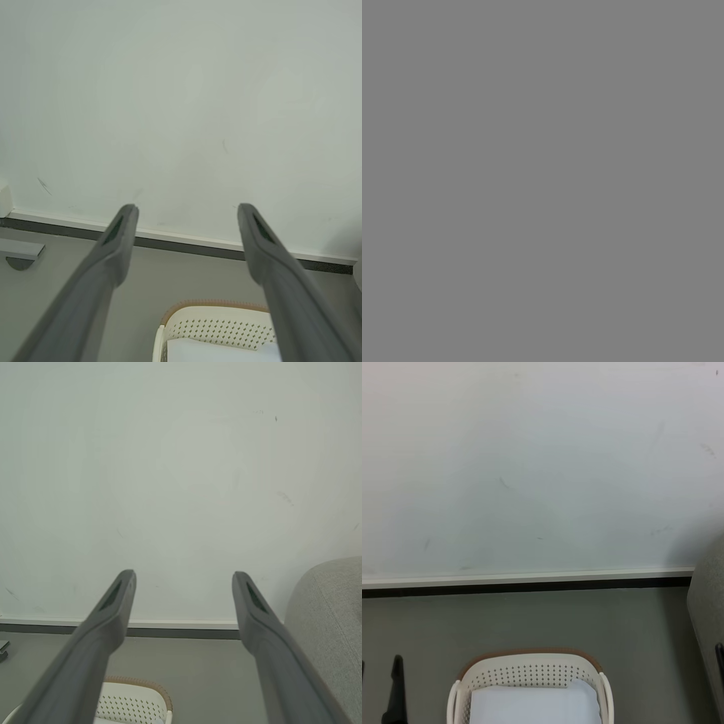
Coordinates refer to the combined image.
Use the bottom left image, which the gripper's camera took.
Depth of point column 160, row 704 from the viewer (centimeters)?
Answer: 46.5
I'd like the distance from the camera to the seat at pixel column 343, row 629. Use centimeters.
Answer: 31.0
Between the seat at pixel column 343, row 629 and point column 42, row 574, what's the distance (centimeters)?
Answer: 82.1
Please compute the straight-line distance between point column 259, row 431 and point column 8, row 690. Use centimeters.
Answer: 94.6
